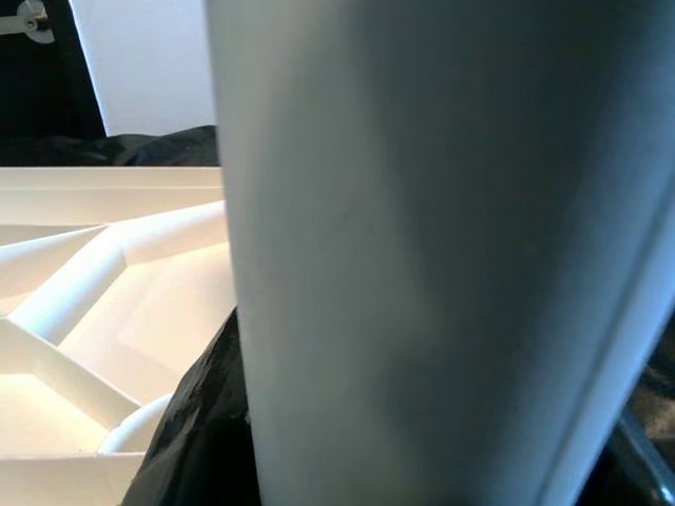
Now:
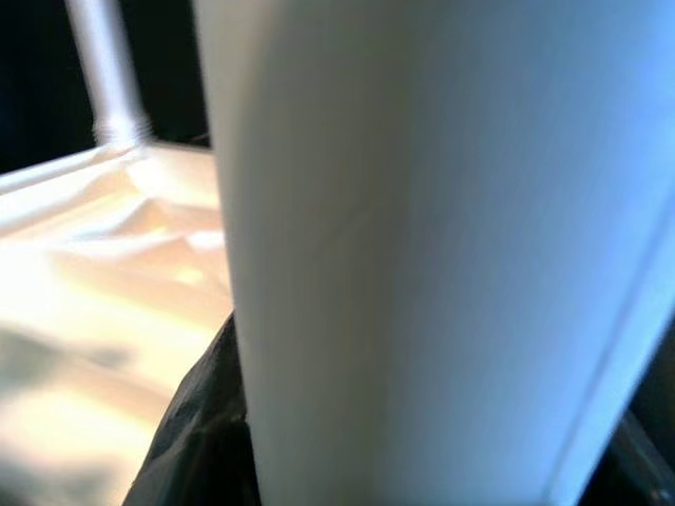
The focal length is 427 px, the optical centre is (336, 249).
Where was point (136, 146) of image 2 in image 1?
out of view
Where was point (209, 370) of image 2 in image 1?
on the gripper
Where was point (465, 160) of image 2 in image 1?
out of view
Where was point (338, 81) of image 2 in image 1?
out of view
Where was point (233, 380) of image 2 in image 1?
on the gripper
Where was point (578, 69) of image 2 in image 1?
out of view
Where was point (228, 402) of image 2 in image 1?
on the gripper
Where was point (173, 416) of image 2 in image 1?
on the gripper
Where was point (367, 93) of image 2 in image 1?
out of view
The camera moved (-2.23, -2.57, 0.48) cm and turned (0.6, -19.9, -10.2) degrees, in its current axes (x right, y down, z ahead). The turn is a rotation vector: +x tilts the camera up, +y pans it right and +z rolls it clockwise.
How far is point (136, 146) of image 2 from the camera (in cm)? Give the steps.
In image 1: out of view, so can't triangulate
Estimated depth ≈ 47.6 cm
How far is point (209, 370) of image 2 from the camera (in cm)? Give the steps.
In image 1: it moves with the camera, so can't triangulate
Estimated depth ≈ 6.7 cm
